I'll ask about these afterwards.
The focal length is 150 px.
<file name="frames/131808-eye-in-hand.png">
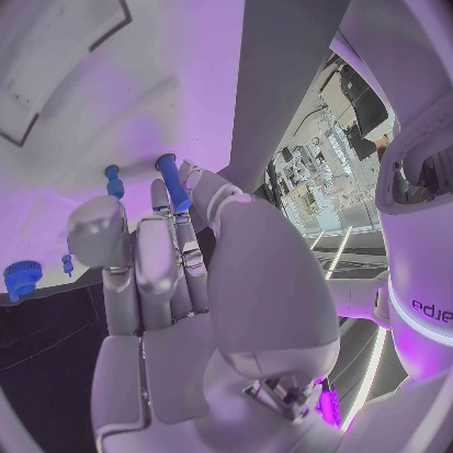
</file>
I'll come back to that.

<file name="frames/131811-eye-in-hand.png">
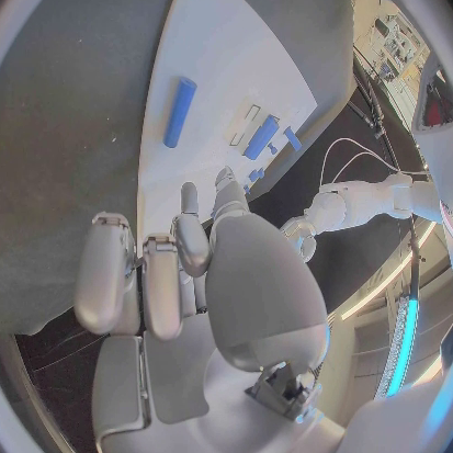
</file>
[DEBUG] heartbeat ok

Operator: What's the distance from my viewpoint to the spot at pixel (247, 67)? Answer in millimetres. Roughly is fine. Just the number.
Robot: 114
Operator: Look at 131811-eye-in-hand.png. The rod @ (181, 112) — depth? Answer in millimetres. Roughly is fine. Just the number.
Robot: 99
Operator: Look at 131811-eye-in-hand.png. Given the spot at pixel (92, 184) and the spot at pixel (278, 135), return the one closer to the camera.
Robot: spot at pixel (92, 184)
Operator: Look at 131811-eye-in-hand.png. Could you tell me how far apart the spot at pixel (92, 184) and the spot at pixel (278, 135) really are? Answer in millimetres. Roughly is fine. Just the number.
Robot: 320
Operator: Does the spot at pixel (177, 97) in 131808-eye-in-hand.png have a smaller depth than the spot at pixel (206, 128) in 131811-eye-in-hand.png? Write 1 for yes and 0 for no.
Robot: 1
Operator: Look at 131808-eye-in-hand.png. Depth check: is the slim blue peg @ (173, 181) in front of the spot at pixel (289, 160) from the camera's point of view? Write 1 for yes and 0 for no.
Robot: 1
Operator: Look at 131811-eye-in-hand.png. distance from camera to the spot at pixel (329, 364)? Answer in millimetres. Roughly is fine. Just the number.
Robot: 1290
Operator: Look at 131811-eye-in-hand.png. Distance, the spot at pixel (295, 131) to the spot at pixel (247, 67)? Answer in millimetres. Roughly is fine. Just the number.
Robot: 285
